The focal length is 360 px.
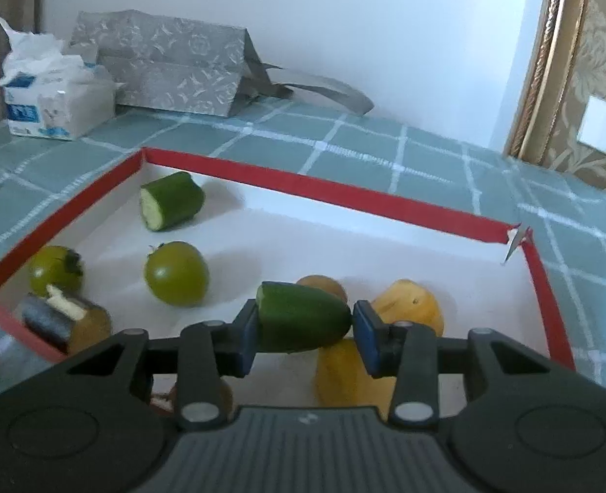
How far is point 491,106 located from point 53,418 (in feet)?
2.445

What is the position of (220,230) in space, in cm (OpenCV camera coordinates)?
(-5.9, -1.1, 25.5)

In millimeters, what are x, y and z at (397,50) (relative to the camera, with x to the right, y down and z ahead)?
(176, -363, 592)

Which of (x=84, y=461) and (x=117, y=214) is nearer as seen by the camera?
(x=84, y=461)

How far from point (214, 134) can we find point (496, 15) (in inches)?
21.68

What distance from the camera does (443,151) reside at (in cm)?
45.3

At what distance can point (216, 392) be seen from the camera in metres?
0.066

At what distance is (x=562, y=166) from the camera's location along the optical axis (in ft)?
1.746

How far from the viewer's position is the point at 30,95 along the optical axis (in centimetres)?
31.6

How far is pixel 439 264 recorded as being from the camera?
0.253 metres

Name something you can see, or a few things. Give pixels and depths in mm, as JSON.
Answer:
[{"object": "red box", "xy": [333, 191], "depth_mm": 268}]

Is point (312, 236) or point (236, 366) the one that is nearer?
point (236, 366)

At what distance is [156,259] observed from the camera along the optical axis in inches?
7.11

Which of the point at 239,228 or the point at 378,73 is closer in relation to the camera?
the point at 239,228

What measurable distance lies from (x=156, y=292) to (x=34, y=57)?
370 millimetres

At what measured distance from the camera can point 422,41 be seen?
569 millimetres

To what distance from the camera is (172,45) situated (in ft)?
1.298

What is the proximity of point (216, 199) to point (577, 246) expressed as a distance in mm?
368
